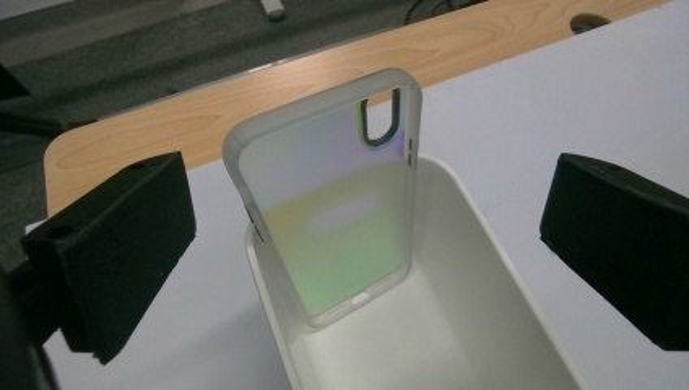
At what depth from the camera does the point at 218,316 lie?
0.22m

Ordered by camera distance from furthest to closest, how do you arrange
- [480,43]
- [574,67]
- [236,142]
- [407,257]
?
[480,43], [574,67], [407,257], [236,142]

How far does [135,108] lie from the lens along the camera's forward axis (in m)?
1.12

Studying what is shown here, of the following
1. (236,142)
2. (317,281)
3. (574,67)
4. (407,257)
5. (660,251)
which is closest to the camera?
(660,251)

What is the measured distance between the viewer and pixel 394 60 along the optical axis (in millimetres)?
352

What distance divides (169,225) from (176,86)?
49.41 inches

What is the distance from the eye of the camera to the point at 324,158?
13.6 cm

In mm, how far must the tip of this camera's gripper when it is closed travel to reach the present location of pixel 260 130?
35

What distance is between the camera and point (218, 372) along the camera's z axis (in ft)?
0.67

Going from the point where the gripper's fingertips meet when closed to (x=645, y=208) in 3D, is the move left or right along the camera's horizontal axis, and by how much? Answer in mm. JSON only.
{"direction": "right", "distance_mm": 51}

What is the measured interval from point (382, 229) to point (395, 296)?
5.7cm

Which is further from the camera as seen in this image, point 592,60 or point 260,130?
point 592,60

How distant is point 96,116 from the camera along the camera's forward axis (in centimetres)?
110.2

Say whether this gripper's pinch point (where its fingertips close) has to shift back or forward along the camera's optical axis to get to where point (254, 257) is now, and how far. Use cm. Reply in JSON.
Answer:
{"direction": "forward", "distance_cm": 3.3}

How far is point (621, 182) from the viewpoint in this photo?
0.228 ft

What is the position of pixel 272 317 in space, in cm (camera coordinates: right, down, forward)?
(-2.7, 4.5, 13.0)

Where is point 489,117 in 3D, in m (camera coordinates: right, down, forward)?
(0.122, -0.065, 0.295)

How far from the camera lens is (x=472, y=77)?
1.033 ft

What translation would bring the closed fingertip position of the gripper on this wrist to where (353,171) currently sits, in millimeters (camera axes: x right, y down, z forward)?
(-1, -6, 44)

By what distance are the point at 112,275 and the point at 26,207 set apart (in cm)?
128.1

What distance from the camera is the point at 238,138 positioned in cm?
10.9

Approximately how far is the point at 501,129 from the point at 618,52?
0.16m

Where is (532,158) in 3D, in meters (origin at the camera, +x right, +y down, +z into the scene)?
(0.148, -0.029, 0.277)

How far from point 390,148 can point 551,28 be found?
0.34 metres

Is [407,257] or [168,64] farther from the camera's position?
[168,64]

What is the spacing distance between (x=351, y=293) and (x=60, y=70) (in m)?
1.45

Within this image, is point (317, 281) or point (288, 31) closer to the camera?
point (317, 281)
